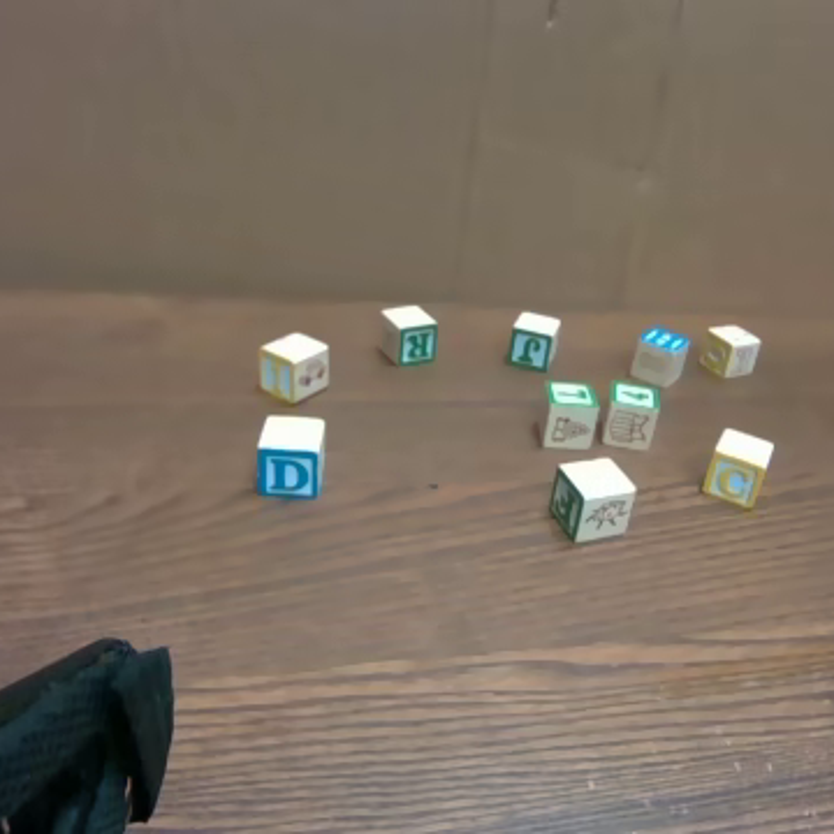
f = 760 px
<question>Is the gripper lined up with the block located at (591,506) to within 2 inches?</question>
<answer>no</answer>
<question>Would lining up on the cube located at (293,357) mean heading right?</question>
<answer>no</answer>
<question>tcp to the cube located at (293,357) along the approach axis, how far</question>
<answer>34.6 centimetres</answer>
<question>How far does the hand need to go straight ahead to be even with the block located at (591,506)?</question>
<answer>24.6 centimetres</answer>
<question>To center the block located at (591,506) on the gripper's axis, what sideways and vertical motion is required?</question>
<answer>right: 3.9 centimetres, down: 13.1 centimetres</answer>
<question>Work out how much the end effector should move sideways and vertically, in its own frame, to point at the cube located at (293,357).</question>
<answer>left: 13.1 centimetres, down: 9.2 centimetres</answer>
